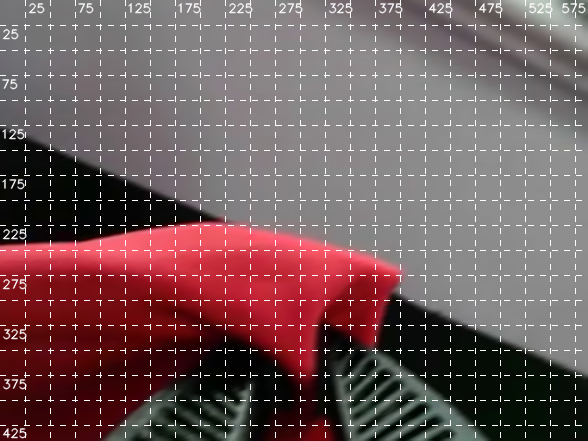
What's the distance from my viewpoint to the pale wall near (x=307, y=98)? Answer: 17.0 inches
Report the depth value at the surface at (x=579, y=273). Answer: 19.2 inches
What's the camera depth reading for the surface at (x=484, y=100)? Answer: 15.9 inches
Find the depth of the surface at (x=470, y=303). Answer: 21.0 inches
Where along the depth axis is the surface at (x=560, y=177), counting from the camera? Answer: 17.0 inches
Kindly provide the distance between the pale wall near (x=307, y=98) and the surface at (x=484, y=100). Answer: 4.9 inches
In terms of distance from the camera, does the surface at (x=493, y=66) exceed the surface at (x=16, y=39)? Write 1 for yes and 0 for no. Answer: 0
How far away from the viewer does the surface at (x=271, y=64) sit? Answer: 16.5 inches
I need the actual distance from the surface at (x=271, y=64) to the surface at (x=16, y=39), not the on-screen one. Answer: 7.2 inches
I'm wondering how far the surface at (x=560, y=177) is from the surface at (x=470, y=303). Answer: 6.0 inches
